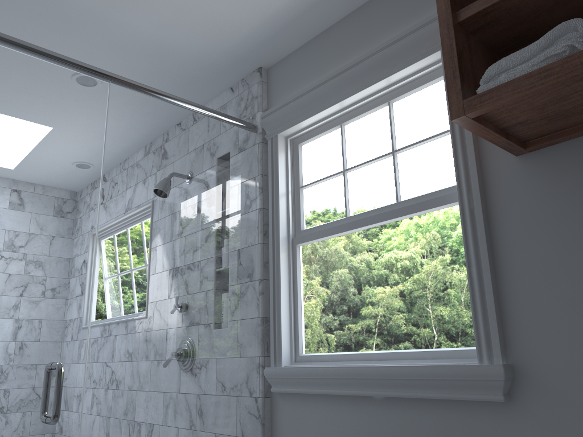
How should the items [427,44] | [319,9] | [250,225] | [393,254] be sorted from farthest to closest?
[393,254]
[250,225]
[319,9]
[427,44]

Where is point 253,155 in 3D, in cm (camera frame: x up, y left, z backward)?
(82, 49, -653)

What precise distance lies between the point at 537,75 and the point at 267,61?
5.13ft

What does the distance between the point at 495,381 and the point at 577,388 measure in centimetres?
19

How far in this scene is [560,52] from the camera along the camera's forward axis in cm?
107

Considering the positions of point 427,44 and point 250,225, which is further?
point 250,225

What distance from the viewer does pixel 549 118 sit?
1277 mm

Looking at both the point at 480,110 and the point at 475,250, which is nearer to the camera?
the point at 480,110

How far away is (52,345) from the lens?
551 cm

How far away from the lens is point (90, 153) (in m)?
6.34

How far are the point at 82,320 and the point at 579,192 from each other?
17.6 feet

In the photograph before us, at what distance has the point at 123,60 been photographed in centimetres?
240

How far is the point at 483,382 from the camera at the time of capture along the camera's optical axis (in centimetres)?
139

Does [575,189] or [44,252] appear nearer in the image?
[575,189]

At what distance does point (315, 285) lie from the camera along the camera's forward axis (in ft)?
47.9

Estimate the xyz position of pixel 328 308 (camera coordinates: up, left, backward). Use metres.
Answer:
(-2.55, -1.05, -14.24)

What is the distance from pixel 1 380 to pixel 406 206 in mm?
4878

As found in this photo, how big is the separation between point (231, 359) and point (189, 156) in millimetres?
2734

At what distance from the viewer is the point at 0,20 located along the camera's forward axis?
2.10 metres

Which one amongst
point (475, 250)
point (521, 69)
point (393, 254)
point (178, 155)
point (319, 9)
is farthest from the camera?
point (393, 254)

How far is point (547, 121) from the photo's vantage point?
4.25 feet

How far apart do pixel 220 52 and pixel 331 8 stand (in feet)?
1.90

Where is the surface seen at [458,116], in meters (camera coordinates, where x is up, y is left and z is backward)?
(0.25, -0.40, -1.22)
